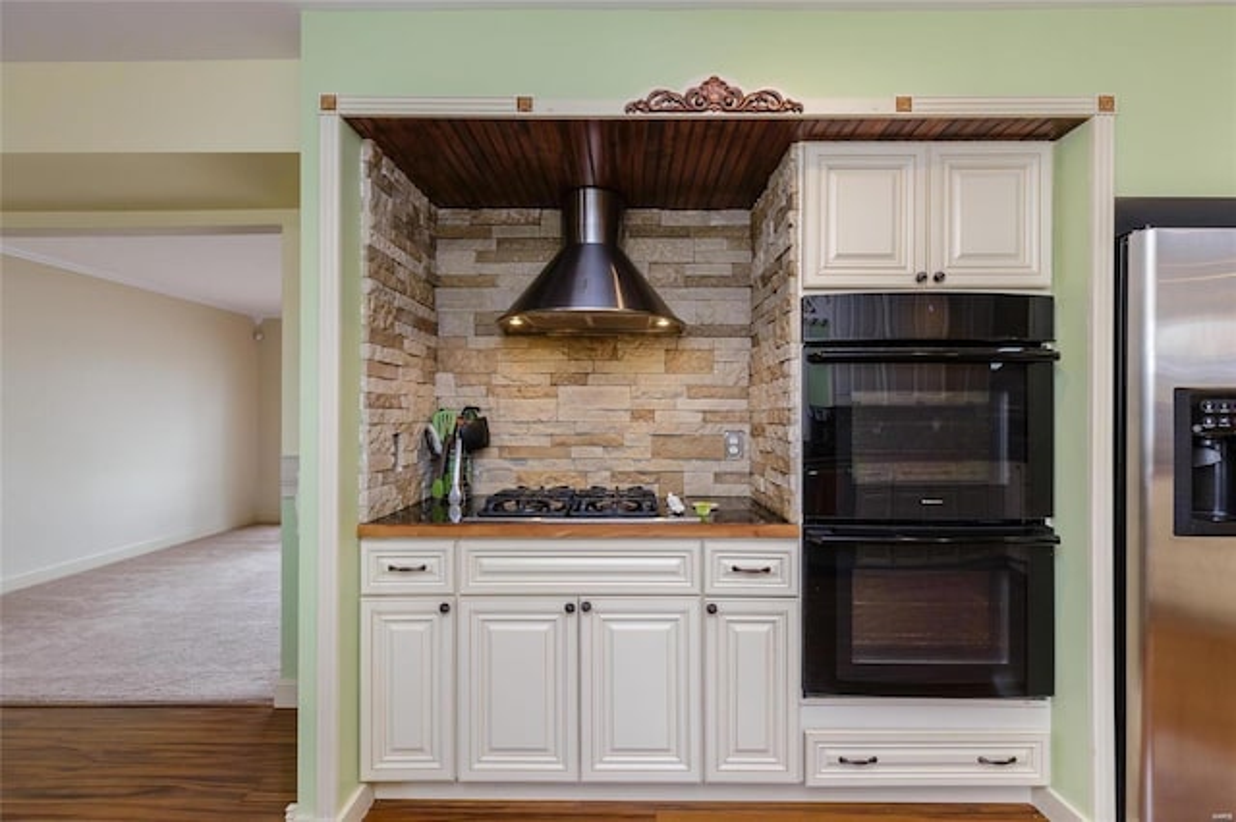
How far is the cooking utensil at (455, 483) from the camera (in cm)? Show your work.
Edges: (456, 431), (455, 523)
True size: about 31.5 cm
Size in pixels = sqrt((456 - 455)^2 + (523 - 431)^2) = 92 px
Focal length: about 680 px
Depth = focal length * true size / size in pixels = 680 * 31.5 / 92 = 232.8 cm
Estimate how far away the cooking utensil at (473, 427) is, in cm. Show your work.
Edges: (471, 407), (474, 452)
True size: about 18.9 cm
Size in pixels = sqrt((474 - 471)^2 + (452 - 407)^2) = 45 px
Depth = focal length * true size / size in pixels = 680 * 18.9 / 45 = 285.6 cm
